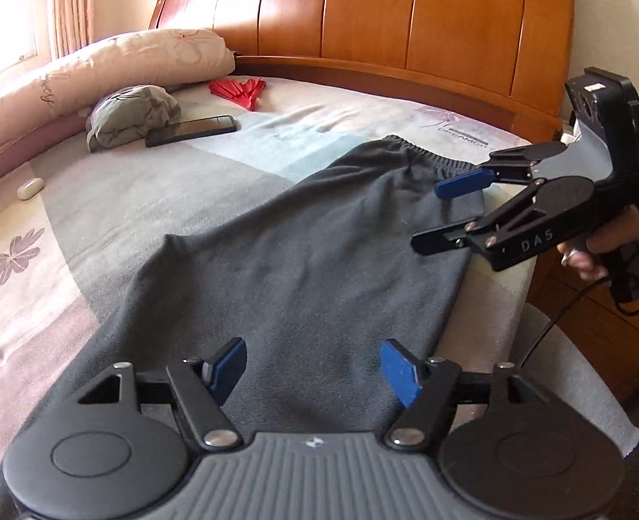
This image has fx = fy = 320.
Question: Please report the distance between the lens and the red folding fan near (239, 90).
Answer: 0.648 meters

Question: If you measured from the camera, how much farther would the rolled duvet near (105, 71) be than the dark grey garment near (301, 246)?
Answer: 0.291 meters

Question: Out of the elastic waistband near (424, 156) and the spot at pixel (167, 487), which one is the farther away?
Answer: the elastic waistband near (424, 156)

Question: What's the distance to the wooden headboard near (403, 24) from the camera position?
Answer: 0.588 meters

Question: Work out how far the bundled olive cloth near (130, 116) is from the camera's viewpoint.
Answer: 0.452 meters

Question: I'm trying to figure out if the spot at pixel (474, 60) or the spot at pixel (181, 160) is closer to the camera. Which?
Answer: the spot at pixel (181, 160)

